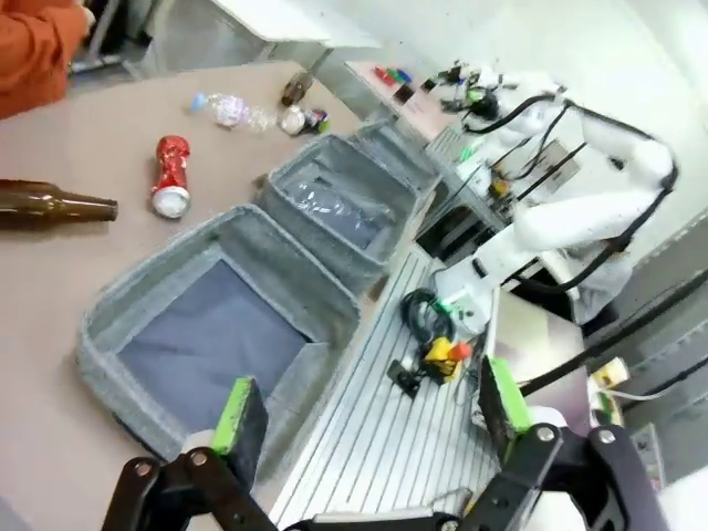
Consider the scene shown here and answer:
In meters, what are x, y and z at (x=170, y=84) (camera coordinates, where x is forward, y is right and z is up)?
(0.653, -0.350, 0.357)

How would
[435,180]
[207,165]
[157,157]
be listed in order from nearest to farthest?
[157,157] < [207,165] < [435,180]

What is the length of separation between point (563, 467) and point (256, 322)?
1.453 feet

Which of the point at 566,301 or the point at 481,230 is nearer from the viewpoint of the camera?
the point at 481,230

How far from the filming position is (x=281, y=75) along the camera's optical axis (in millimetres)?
986

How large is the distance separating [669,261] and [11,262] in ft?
13.49

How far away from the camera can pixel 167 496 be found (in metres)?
0.08

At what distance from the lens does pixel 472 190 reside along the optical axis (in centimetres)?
208.4

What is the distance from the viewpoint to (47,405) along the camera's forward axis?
27.5 centimetres

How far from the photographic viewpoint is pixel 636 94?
2482 millimetres

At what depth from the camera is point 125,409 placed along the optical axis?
28.6 cm

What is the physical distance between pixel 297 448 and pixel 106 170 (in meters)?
0.43

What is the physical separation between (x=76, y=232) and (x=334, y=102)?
34.92 inches

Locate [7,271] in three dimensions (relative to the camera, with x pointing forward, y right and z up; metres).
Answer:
(0.303, -0.360, 0.000)

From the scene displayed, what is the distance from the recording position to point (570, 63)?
2.60 m

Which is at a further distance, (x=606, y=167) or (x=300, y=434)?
(x=606, y=167)

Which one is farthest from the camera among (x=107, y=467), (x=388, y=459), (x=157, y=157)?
(x=388, y=459)

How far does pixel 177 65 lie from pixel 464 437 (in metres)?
2.24

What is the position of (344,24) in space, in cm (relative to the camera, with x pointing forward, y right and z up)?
(246.9, -6.7, 174.6)

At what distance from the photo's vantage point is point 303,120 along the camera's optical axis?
32.08 inches

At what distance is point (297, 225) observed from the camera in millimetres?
551

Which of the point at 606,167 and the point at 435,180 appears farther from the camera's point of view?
the point at 606,167

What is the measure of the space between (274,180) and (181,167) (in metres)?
0.14
